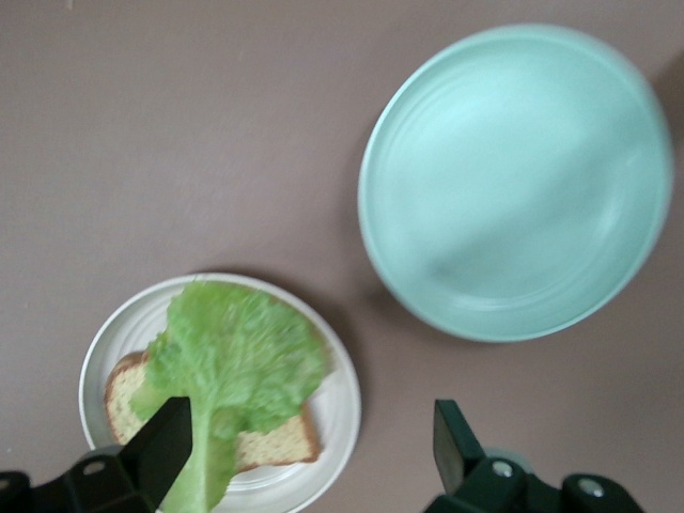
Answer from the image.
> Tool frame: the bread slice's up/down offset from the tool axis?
down 91 millimetres
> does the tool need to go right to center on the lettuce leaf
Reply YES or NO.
NO
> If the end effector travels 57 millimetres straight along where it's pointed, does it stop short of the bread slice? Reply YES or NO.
YES
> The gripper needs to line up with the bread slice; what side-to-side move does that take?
left 27 millimetres
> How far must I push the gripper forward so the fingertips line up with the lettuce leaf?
110 millimetres
